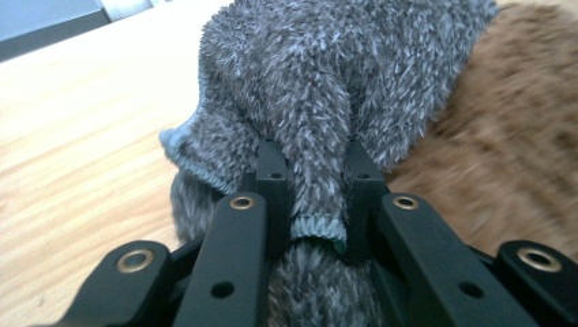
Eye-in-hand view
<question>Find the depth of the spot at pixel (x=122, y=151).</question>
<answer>Roughly 25.2 cm</answer>
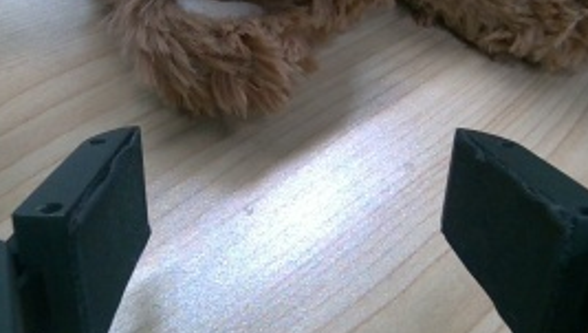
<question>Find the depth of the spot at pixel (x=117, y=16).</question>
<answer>Roughly 13.2 cm</answer>
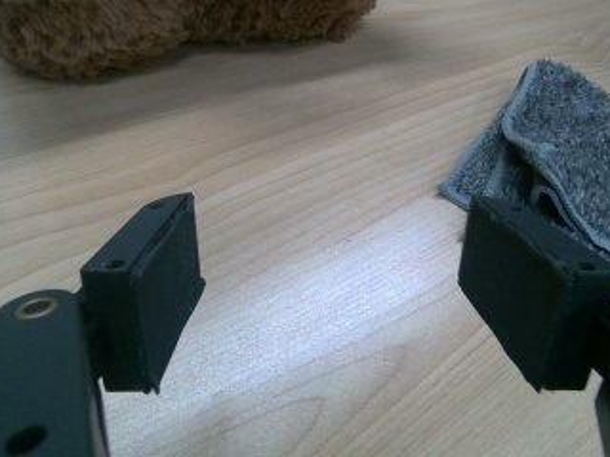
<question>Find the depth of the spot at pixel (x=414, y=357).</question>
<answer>Roughly 16.2 cm</answer>
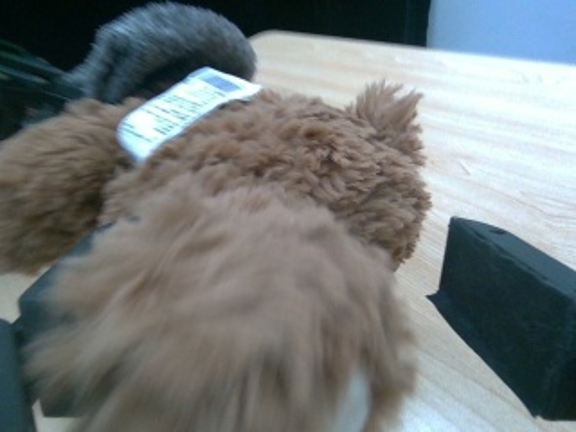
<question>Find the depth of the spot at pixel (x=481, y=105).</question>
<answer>Roughly 38.7 cm</answer>
